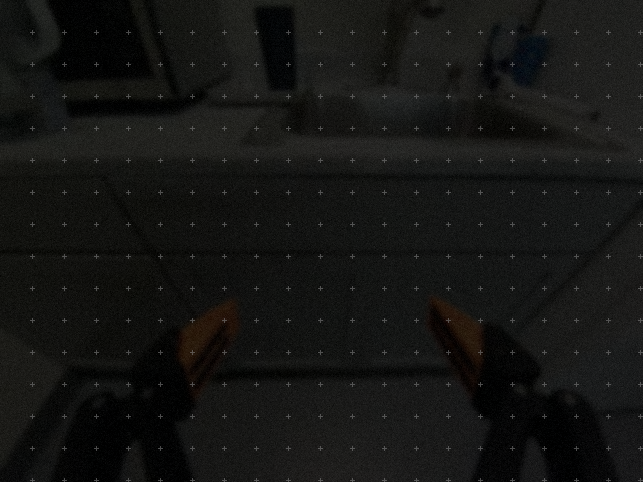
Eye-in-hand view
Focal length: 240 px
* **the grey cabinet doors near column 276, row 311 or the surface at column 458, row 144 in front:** The surface at column 458, row 144.
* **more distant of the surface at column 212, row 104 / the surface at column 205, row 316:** The surface at column 212, row 104.
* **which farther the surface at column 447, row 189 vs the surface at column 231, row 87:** The surface at column 231, row 87.
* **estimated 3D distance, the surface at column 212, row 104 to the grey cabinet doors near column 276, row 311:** 52 centimetres.
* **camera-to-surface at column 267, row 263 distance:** 50 centimetres.
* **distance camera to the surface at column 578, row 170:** 38 centimetres.
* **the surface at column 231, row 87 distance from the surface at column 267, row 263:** 49 centimetres.
